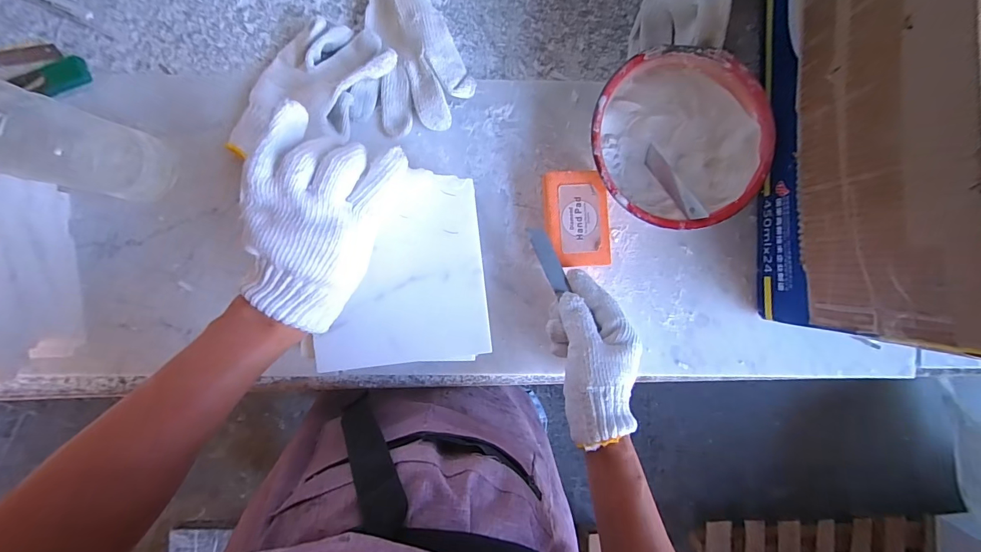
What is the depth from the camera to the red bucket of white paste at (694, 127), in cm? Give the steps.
Edge pixels: (590, 137), (775, 137)
Real span parallel to the image plane ≈ 18.3 cm
Span in pixels = 775 - 590 = 185 px
Focal length ≈ 410 px
Depth = focal length · real span / span in pixels = 410 · 18.3 / 185 = 40.6 cm
